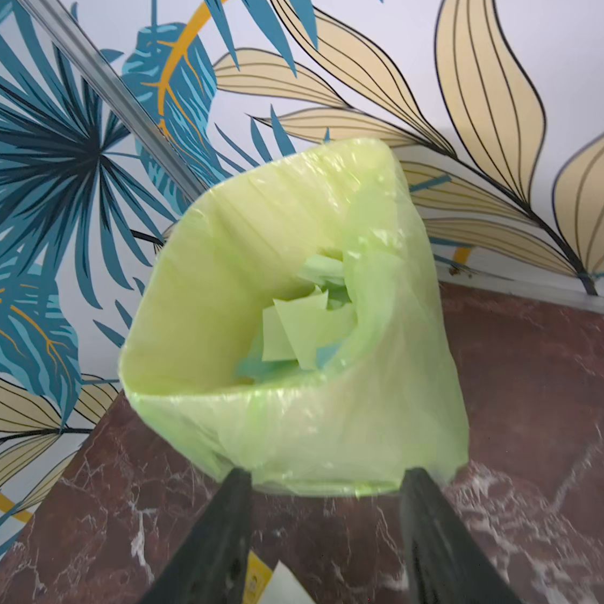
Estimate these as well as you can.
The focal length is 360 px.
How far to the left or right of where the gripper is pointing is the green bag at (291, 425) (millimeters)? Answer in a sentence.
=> To be in line with the green bag at (291, 425), the fingertips should slide 19 millimeters left.
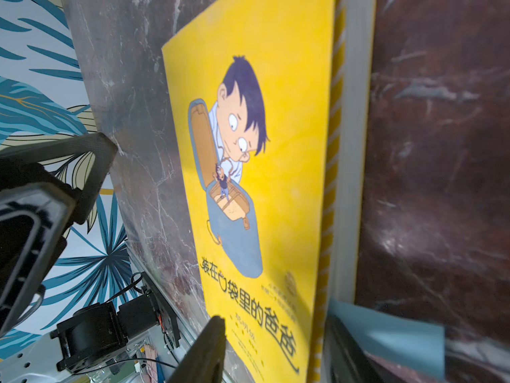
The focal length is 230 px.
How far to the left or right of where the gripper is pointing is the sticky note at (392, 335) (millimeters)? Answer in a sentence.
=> To be in line with the sticky note at (392, 335), the fingertips should slide 47 millimeters right.
